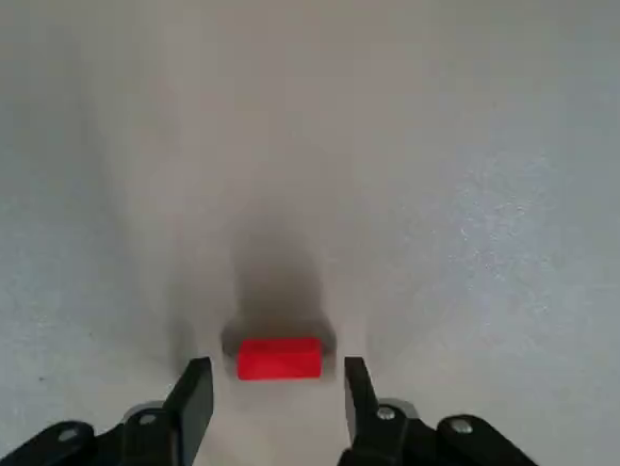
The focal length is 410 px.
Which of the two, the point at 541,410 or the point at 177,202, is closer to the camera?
the point at 177,202

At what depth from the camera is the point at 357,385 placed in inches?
4.95

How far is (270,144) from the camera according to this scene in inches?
5.99

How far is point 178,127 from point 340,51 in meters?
0.07

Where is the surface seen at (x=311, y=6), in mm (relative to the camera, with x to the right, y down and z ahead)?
(1, -79, 144)

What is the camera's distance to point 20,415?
0.540 ft

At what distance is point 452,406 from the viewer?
0.17 meters

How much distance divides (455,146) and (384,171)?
28 mm

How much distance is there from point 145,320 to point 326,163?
93 millimetres

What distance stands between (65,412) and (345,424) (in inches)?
4.53

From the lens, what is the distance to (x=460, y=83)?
0.495ft

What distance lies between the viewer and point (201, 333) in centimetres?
16.3

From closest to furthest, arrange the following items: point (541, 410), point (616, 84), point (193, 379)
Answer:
point (193, 379) < point (616, 84) < point (541, 410)

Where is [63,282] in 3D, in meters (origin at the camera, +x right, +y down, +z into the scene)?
(-0.095, 0.019, 0.157)

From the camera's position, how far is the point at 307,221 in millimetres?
158

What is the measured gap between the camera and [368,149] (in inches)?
6.06

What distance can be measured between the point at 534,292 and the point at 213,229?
129 millimetres

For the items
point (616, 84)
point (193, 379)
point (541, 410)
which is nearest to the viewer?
point (193, 379)

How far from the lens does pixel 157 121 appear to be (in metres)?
0.15

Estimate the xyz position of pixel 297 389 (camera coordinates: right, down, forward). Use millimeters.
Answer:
(-5, 64, 169)

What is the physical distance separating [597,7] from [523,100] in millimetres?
39

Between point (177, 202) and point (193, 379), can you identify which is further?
point (177, 202)
